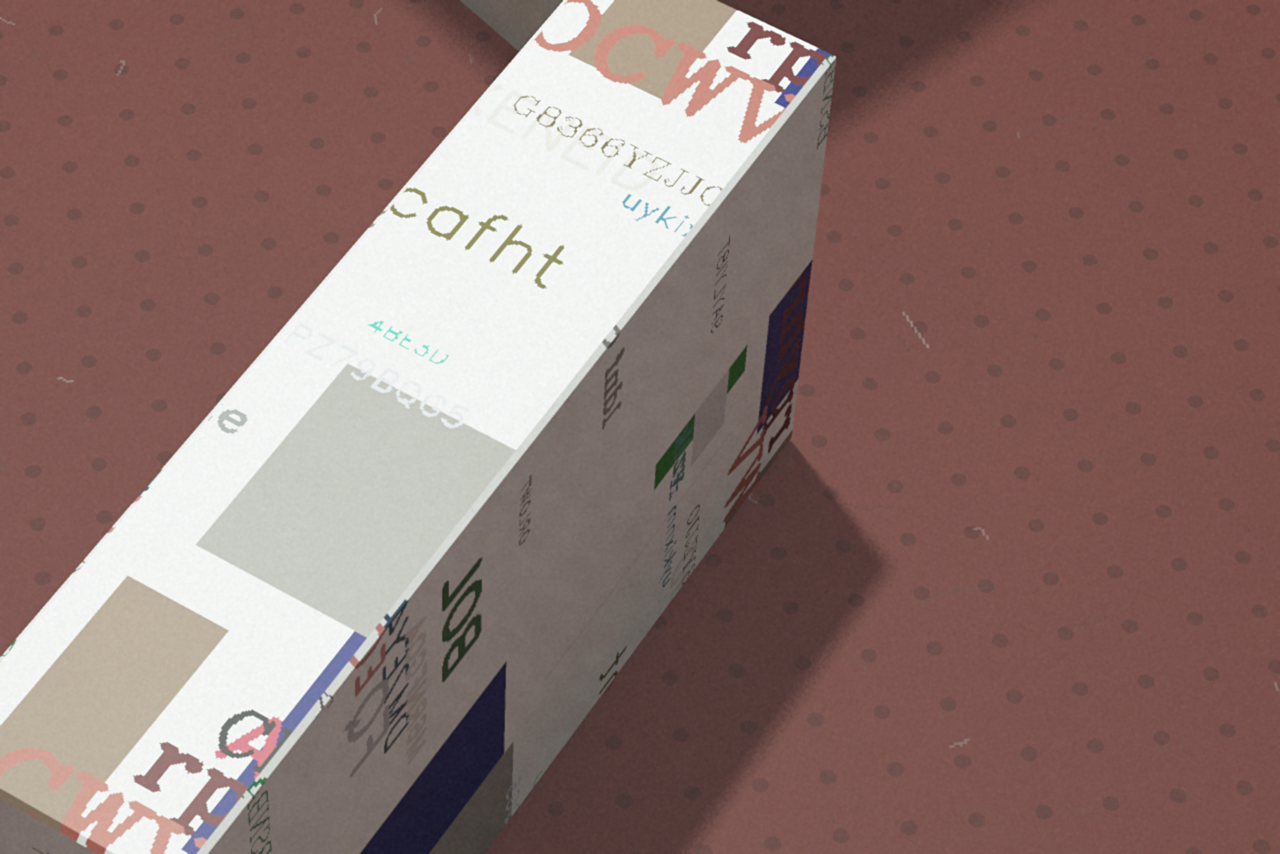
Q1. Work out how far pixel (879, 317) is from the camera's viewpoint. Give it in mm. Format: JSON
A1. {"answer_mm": 650}

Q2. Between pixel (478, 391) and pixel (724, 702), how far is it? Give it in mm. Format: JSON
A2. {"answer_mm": 99}

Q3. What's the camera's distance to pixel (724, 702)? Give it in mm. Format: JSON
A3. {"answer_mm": 604}

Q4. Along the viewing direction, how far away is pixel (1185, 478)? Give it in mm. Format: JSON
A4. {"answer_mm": 633}

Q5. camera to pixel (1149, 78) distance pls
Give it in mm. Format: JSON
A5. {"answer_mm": 684}

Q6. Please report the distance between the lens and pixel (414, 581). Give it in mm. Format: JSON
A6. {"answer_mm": 505}

